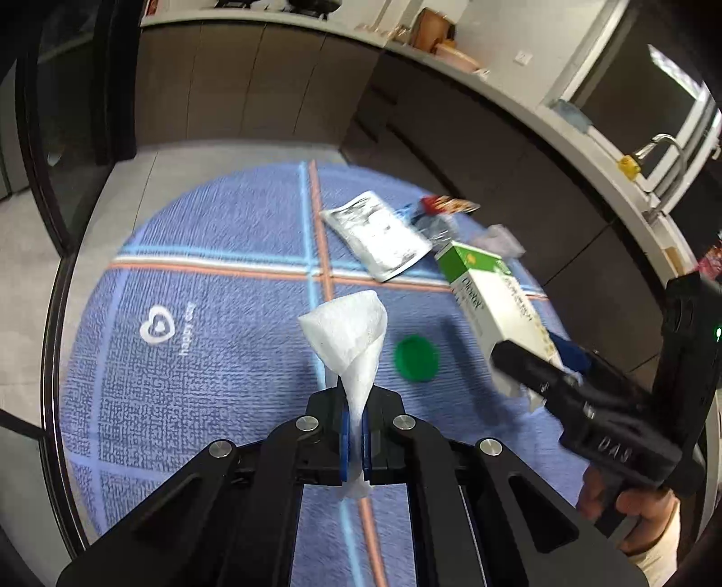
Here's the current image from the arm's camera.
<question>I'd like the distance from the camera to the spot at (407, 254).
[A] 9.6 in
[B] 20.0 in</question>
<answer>A</answer>
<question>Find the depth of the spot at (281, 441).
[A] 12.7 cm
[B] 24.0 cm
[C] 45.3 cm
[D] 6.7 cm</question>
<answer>D</answer>
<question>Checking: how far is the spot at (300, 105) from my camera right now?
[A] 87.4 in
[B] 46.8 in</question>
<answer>B</answer>
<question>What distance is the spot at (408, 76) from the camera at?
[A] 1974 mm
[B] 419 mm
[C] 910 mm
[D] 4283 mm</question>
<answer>C</answer>
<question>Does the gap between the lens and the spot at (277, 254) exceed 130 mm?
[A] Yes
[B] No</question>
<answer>A</answer>
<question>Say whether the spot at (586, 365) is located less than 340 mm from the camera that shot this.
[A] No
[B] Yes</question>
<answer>B</answer>
